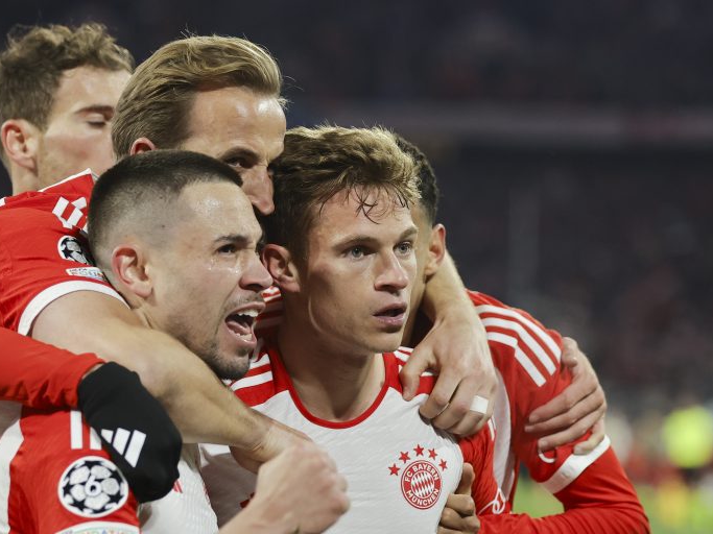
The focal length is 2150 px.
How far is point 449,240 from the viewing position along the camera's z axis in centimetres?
4094

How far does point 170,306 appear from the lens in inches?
208

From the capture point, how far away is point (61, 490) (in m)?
4.39

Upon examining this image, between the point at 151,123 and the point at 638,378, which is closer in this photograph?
the point at 151,123

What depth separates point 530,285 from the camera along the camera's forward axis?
39287 mm

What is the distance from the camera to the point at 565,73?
148 ft

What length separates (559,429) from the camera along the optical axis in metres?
6.89

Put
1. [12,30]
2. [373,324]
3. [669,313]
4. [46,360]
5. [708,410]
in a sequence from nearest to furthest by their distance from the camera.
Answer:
[46,360] < [373,324] < [12,30] < [708,410] < [669,313]

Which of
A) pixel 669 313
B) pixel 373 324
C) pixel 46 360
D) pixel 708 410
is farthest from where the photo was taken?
pixel 669 313

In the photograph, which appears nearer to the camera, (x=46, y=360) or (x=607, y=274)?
(x=46, y=360)

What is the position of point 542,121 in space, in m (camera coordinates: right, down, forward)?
(3.76, -2.95, 43.51)

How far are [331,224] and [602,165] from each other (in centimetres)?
3914

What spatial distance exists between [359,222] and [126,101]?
36.2 inches

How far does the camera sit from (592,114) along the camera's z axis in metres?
43.5

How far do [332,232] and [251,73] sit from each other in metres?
0.59

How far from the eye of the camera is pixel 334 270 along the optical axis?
6113 millimetres

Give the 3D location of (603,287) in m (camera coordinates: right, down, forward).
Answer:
(4.81, 0.40, 41.82)

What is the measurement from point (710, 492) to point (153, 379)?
1049 inches

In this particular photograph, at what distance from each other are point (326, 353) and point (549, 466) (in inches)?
39.8

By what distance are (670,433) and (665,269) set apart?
33.0 feet

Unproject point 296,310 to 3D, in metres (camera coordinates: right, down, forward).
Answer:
(-0.18, 0.13, 6.39)

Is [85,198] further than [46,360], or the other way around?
[85,198]

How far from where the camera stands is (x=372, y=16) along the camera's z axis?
149 ft
